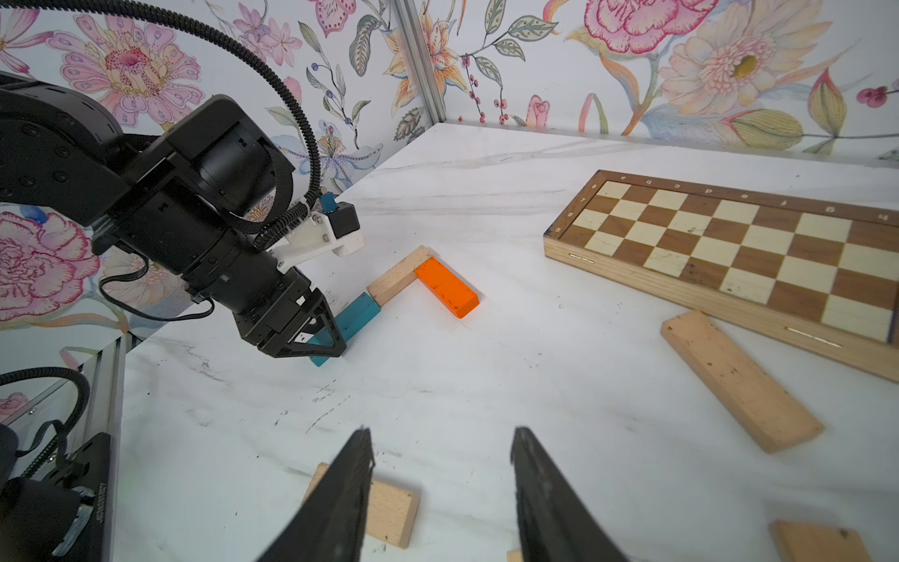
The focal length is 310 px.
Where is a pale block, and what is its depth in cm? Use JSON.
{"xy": [772, 416], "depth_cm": 18.9}
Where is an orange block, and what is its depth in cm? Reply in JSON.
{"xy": [454, 293], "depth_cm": 34.1}
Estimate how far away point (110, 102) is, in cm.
45.3
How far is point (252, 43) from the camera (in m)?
0.516
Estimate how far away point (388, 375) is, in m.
0.313
